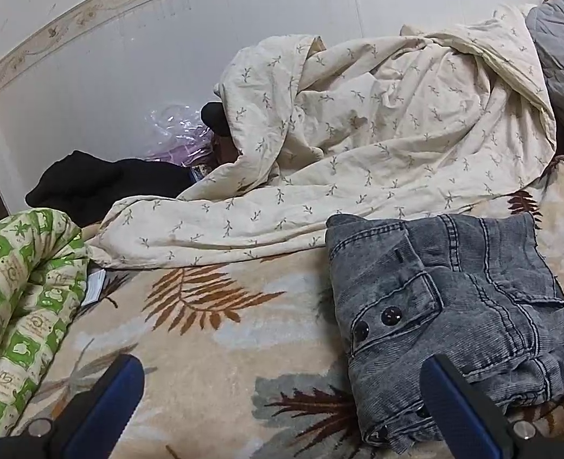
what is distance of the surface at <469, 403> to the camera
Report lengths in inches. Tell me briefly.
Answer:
Its depth is about 2.8 in.
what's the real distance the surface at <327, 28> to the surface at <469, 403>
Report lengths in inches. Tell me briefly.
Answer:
Best guess: 33.1 in.
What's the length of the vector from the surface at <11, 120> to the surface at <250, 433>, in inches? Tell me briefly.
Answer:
Around 47.0 in, point to point.
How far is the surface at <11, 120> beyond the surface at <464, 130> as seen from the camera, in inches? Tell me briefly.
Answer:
It's 12.7 in farther away.
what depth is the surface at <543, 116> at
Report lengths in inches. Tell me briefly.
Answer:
The camera is 16.4 in from the surface at <543, 116>.
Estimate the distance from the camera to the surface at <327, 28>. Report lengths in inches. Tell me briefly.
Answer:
It's 27.9 in away.
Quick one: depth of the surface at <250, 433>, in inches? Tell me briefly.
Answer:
The camera is 8.2 in from the surface at <250, 433>.
